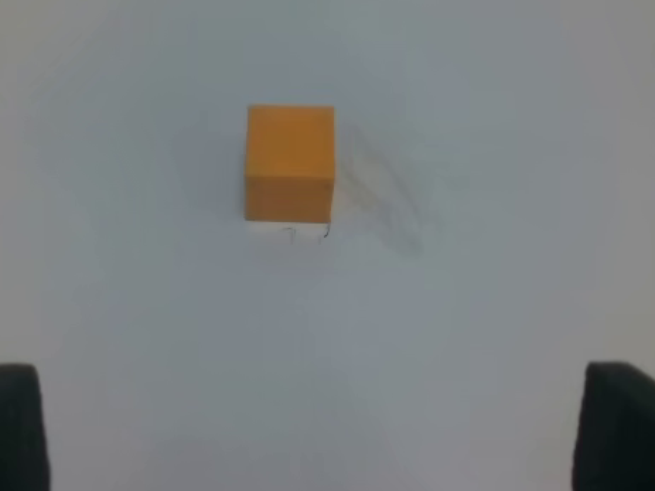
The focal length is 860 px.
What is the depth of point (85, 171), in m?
0.416
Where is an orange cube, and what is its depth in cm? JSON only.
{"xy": [290, 152], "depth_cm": 36.3}
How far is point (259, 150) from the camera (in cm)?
36.3
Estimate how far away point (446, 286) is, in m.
0.381
